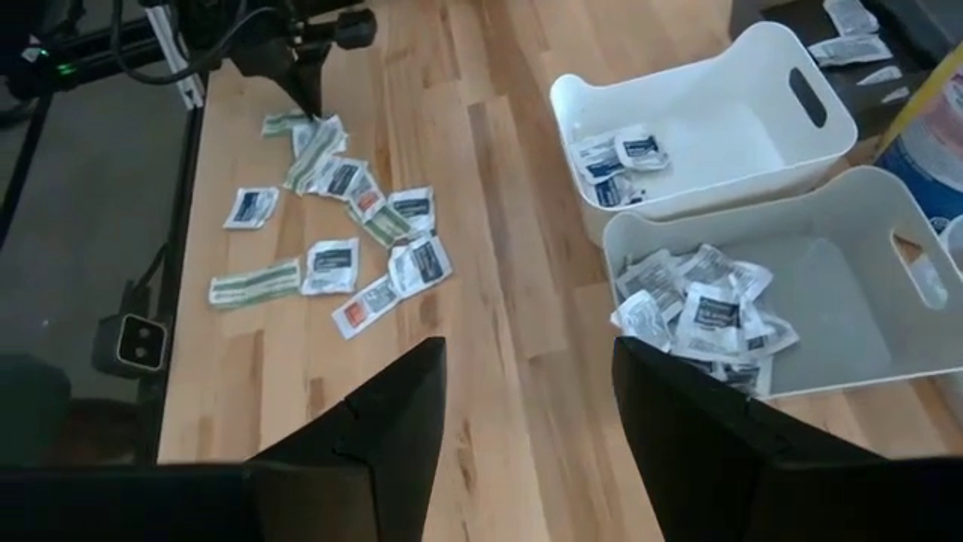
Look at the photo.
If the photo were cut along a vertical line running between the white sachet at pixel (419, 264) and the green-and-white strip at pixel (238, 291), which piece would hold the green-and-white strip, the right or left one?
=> Left.
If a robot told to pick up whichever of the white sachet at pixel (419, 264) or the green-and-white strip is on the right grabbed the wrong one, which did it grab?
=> The green-and-white strip.
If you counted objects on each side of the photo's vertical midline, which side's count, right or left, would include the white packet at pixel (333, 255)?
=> Left.
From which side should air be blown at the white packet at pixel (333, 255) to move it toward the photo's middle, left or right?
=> Left.
